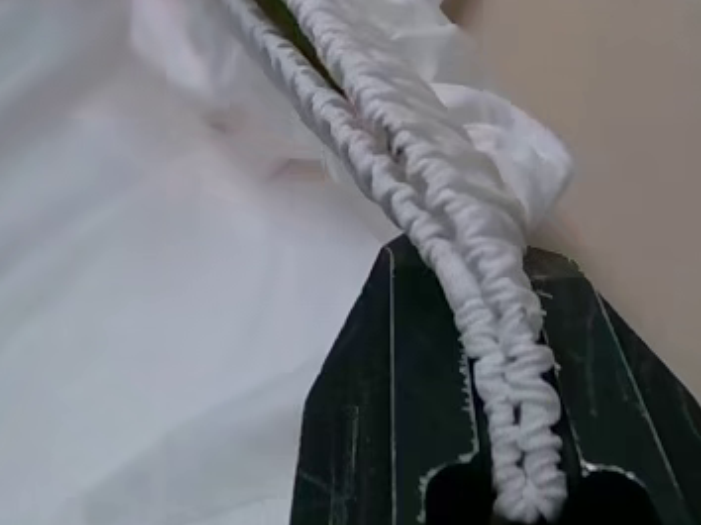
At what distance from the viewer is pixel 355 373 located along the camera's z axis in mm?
65

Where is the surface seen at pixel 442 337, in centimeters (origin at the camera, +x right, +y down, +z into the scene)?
(0.8, 0.6, 6.6)

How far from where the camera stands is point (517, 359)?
0.064 metres

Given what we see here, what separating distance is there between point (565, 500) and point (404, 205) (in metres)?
0.030

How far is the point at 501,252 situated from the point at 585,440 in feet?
0.061

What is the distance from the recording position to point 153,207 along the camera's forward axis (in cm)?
24.3

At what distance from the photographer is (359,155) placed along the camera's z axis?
79 mm

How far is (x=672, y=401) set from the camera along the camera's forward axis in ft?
0.207

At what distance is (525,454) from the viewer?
0.061 m

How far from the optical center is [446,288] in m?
0.068

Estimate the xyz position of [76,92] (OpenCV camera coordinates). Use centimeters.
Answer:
(-10.4, -6.5, 30.2)

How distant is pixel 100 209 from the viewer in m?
0.266

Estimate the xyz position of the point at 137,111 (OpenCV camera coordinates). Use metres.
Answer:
(-0.069, -0.049, 0.258)

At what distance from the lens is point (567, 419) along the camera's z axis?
61 mm

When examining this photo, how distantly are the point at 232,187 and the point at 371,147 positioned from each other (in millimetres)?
162
